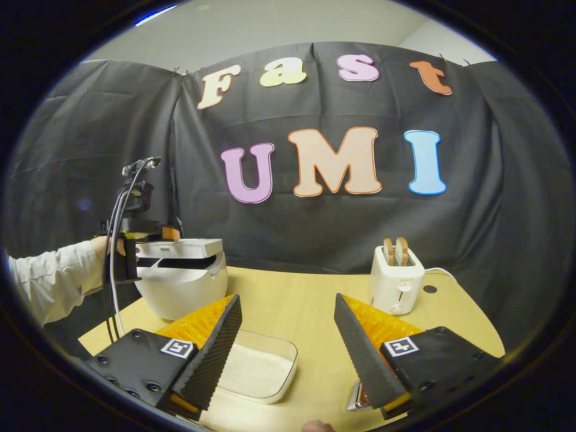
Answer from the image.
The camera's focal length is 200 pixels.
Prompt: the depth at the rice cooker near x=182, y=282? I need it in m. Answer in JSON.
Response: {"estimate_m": 0.353}

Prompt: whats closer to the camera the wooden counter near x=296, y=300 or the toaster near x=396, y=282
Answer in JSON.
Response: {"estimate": "toaster"}

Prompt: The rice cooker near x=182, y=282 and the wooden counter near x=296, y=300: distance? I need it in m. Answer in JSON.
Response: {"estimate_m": 0.362}

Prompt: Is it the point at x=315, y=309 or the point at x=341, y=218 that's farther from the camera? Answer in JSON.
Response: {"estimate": "point at x=341, y=218"}

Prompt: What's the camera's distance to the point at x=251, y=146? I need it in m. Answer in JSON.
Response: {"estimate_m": 0.824}

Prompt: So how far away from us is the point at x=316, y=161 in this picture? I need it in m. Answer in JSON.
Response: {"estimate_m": 0.751}

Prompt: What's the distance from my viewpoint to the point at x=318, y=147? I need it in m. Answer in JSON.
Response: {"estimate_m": 0.735}

